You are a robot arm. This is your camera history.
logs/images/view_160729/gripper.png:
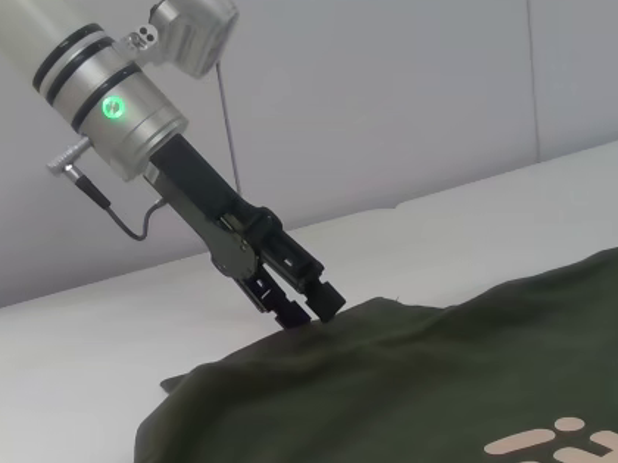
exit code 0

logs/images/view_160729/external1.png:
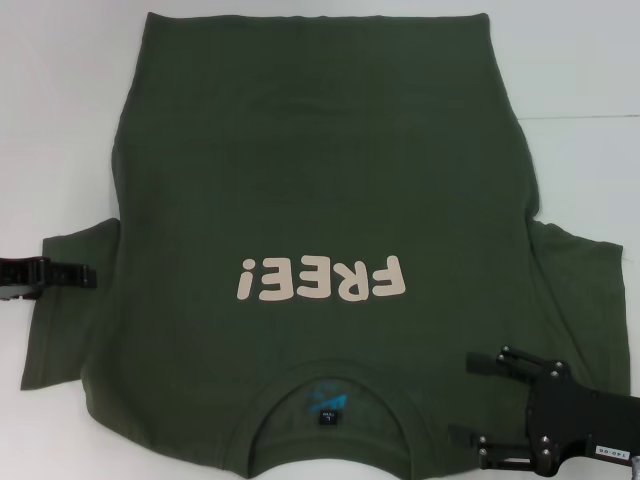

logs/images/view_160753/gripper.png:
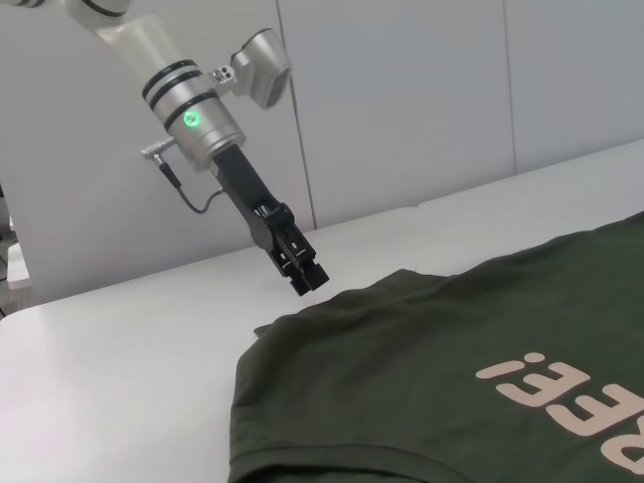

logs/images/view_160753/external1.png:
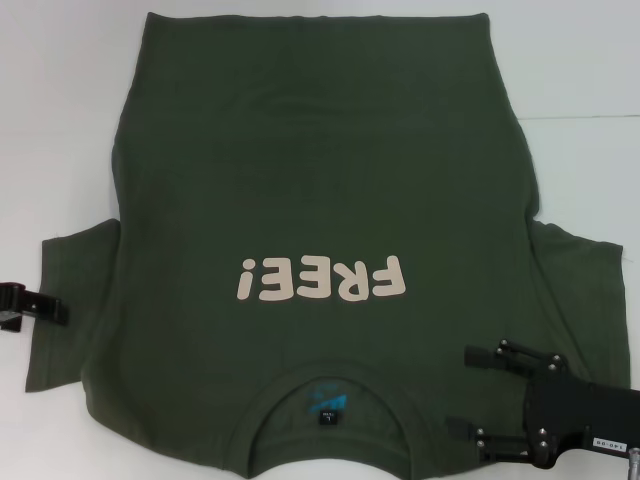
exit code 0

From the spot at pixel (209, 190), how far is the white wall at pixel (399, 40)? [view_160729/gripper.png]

About 475 mm

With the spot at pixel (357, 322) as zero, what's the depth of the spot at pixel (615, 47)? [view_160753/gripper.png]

About 582 mm

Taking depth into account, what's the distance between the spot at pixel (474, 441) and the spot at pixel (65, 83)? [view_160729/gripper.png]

About 333 mm

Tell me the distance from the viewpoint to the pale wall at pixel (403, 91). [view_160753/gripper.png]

About 955 mm

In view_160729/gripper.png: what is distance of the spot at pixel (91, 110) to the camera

About 564 mm

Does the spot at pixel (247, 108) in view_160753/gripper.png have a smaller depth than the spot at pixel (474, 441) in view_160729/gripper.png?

No

